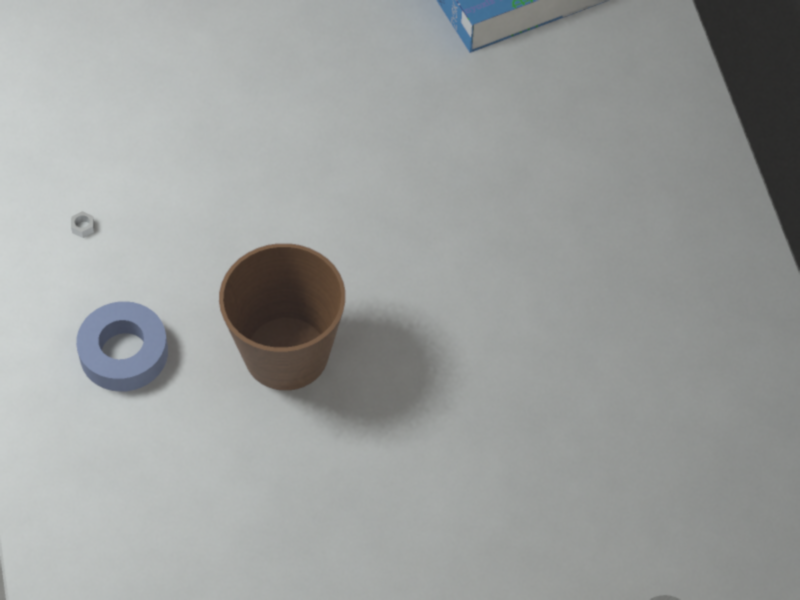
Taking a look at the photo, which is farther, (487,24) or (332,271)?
(487,24)

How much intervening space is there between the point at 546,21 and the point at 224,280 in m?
0.384

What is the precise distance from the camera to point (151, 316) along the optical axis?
137.4 cm

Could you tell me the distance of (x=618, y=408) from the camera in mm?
1363

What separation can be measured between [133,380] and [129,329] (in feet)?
0.152

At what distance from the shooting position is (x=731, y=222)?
1445 millimetres

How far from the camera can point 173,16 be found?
5.051 feet

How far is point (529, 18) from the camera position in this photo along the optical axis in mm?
1527

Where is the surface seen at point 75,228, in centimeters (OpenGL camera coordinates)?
(-23.8, 5.3, -142.4)

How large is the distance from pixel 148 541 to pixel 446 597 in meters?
0.204

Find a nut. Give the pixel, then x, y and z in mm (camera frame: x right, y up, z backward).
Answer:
[79, 219], at (-237, 60, -1433)

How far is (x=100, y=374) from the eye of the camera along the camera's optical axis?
134.9 cm

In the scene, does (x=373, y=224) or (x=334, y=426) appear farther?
(x=373, y=224)

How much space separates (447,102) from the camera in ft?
4.919

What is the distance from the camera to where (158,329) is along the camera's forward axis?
1369 millimetres

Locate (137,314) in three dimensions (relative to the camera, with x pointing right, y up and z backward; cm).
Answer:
(-18.6, -1.0, -137.5)

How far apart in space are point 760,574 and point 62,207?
1.879 feet
